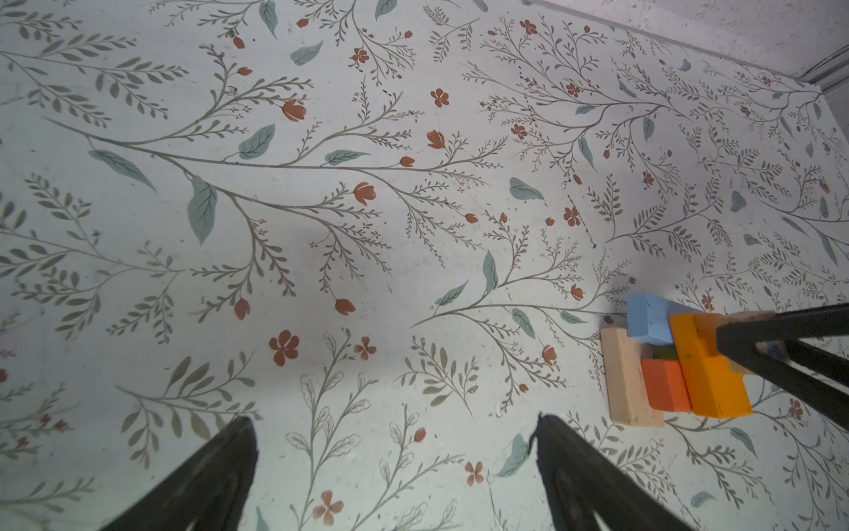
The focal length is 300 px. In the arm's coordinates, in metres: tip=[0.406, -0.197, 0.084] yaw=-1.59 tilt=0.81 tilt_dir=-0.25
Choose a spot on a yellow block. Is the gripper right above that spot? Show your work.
Yellow block: at (714, 384)
Spot straight below the gripper: (364, 404)
Error right in the image ~ 0.206 m
Error up in the image ~ 0.007 m
Image right, in the arm's axes = (cos(yaw), sin(yaw)) = (cos(-1.59), sin(-1.59)) = (-0.019, -1.000)
Image up, in the arm's axes = (-sin(yaw), cos(yaw)) = (1.000, -0.019)
Move = error right * image right + error up * image up = 0.206 * (-0.019, -1.000) + 0.007 * (1.000, -0.019) = (0.003, -0.206) m
Goal = tip + move = (0.406, -0.197) + (0.003, -0.206) = (0.409, -0.403) m
Distance to move = sqrt(0.003**2 + (-0.206)**2) = 0.206 m
Lined up (within 0.02 m)? 0.206 >= 0.02, so no
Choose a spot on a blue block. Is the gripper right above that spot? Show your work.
Blue block: at (650, 308)
Spot straight below the gripper: (364, 404)
Error right in the image ~ 0.190 m
Error up in the image ~ 0.052 m
Image right, in the arm's axes = (cos(yaw), sin(yaw)) = (cos(-1.59), sin(-1.59)) = (-0.019, -1.000)
Image up, in the arm's axes = (-sin(yaw), cos(yaw)) = (1.000, -0.019)
Move = error right * image right + error up * image up = 0.190 * (-0.019, -1.000) + 0.052 * (1.000, -0.019) = (0.048, -0.191) m
Goal = tip + move = (0.406, -0.197) + (0.048, -0.191) = (0.454, -0.388) m
Distance to move = sqrt(0.048**2 + (-0.191)**2) = 0.197 m
Lined up (within 0.02 m)? 0.197 >= 0.02, so no
